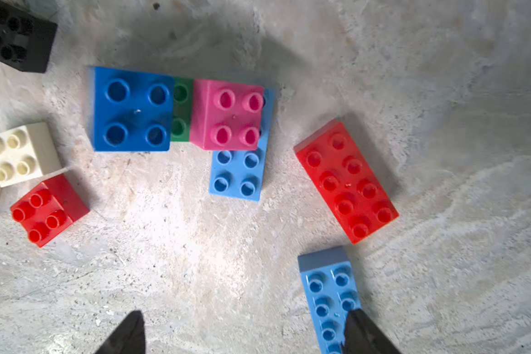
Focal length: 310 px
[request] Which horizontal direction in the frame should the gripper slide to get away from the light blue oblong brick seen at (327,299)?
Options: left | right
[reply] left
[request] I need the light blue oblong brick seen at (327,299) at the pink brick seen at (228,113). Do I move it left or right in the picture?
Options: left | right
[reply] left
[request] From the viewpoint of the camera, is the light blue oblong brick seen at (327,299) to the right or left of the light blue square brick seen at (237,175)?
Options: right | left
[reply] right
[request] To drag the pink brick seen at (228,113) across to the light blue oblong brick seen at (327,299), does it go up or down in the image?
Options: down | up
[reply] down
